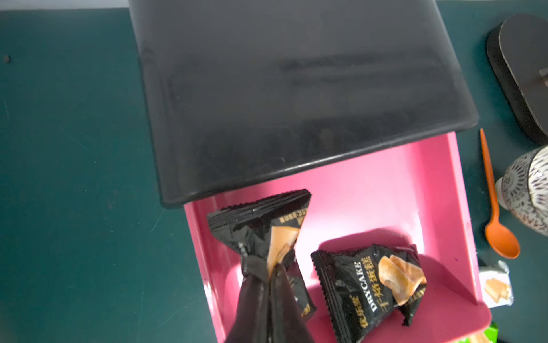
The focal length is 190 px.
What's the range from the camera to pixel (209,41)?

Depth: 4.0 in.

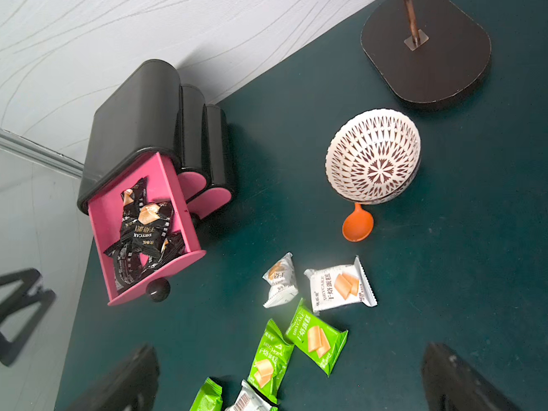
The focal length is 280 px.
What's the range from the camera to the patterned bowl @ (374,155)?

Depth: 14.7 in.

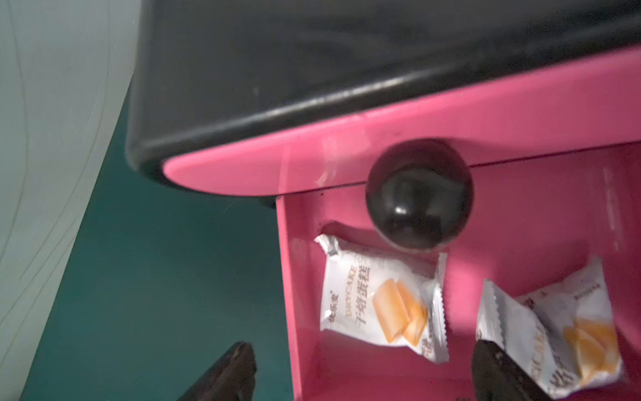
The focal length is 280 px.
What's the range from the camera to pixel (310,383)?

Depth: 5.9 in.

